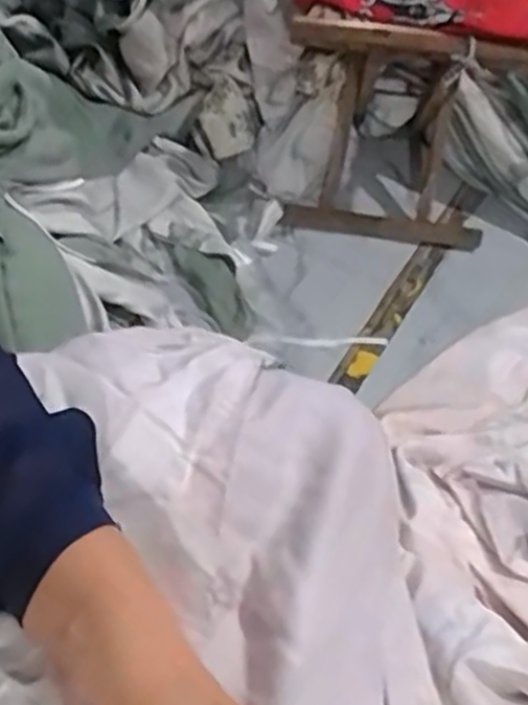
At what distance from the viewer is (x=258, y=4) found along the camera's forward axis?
1108mm

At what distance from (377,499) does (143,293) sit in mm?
640

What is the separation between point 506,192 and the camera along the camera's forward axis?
1211mm

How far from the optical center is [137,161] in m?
1.14

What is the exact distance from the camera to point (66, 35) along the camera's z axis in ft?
4.00

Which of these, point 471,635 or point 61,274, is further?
point 61,274

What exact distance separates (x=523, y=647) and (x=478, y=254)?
67.6cm

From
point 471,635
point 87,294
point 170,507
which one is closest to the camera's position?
point 170,507

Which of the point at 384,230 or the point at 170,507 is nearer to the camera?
the point at 170,507

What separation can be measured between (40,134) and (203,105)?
11.76 inches

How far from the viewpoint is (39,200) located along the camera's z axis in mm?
999

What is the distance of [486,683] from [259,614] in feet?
1.14

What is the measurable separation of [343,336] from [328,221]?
8.44 inches

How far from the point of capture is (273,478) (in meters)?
0.41

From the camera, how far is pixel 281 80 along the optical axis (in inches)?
45.97

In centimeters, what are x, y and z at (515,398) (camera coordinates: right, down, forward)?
(34.2, 6.9, 108.1)

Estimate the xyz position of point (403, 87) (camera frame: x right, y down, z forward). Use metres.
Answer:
(0.195, -0.373, 1.184)

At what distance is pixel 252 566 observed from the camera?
0.40 metres

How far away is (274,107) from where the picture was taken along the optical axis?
118.7 cm

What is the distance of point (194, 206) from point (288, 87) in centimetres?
22.2

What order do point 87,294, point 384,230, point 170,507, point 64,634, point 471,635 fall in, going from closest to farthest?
point 64,634
point 170,507
point 471,635
point 87,294
point 384,230

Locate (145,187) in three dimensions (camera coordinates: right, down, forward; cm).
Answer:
(-17.3, -23.0, 112.7)

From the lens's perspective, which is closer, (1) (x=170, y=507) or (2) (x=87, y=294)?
(1) (x=170, y=507)
